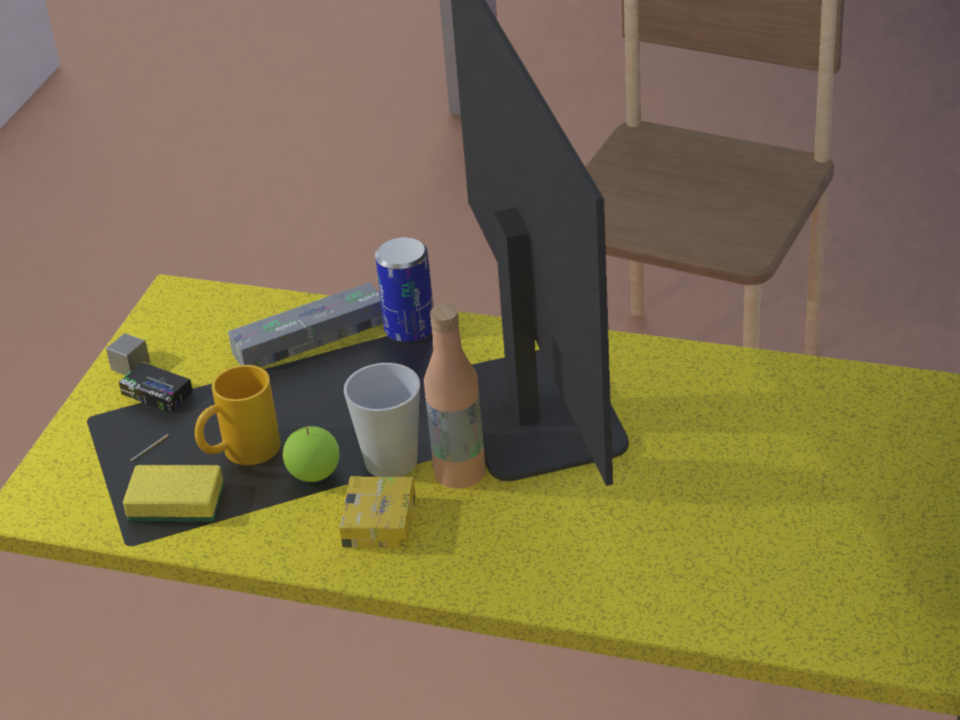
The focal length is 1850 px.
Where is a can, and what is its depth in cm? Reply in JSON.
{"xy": [405, 289], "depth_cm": 230.3}
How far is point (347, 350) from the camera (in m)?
2.355
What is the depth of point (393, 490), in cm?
209.2
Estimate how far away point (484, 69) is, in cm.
208.9
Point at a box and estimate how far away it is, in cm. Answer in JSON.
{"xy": [378, 512], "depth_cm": 206.5}
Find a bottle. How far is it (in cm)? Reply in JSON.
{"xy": [453, 405], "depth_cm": 205.8}
